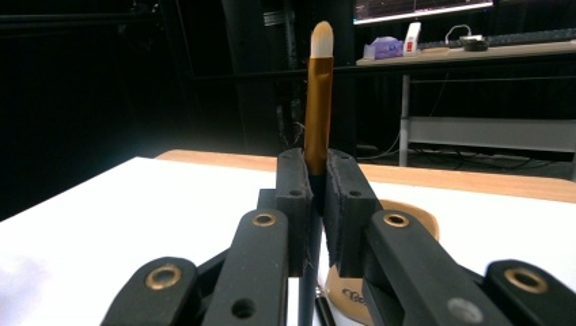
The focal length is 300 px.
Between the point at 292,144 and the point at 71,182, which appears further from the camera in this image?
the point at 292,144

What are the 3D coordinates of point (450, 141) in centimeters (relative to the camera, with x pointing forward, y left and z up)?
(157.7, -87.5, 11.2)

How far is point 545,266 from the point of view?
0.835 feet

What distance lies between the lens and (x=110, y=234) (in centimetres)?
40.5

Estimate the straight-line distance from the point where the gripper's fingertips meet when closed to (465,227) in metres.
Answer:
0.28

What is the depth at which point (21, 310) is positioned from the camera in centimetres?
29.9

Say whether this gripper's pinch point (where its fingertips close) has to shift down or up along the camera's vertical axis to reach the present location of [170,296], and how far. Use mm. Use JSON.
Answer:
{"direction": "down", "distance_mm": 17}

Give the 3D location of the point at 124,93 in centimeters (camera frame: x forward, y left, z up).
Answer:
(137.5, 76.3, 32.7)

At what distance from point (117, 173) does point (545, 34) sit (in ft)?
4.74

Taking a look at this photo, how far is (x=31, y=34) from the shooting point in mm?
1034

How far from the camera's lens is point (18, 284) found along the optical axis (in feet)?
1.10

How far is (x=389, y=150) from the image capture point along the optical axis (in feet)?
6.37

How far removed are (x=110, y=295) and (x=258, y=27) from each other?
5.154ft

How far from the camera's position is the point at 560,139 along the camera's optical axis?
132.1 centimetres

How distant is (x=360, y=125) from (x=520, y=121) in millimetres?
866

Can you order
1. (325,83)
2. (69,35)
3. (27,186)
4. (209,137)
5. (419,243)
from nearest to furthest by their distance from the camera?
1. (419,243)
2. (325,83)
3. (27,186)
4. (69,35)
5. (209,137)

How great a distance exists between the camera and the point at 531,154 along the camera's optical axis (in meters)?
1.68

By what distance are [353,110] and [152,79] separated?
108.5 centimetres

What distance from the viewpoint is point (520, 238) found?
0.947 ft

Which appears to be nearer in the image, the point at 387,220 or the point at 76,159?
the point at 387,220

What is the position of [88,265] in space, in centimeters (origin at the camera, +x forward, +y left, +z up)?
(34.9, 23.6, -12.3)

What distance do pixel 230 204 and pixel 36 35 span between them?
1.14 meters

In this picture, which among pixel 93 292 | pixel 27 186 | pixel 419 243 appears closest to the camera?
pixel 419 243

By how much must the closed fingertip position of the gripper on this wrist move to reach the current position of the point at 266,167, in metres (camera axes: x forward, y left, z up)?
(0.468, 0.049, -0.003)

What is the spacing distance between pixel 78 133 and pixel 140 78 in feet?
1.33

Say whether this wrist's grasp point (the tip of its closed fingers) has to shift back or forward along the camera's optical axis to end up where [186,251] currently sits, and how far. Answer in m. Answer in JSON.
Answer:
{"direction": "forward", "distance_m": 0.235}
